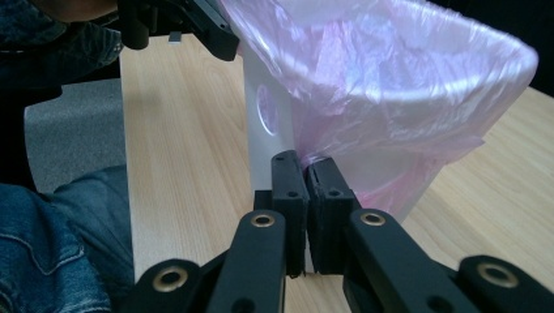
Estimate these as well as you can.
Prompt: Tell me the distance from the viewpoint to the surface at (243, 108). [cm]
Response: around 36.1 centimeters

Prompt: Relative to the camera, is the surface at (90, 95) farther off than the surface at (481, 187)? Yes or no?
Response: yes

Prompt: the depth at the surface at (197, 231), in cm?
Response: around 23.0 centimeters

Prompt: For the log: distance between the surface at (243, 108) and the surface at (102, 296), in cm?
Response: around 24.0 centimeters

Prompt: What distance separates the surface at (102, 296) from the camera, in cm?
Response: around 21.7 centimeters

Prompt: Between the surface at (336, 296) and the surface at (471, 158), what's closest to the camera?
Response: the surface at (336, 296)

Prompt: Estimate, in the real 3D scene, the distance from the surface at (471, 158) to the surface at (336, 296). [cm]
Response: around 23.5 centimeters

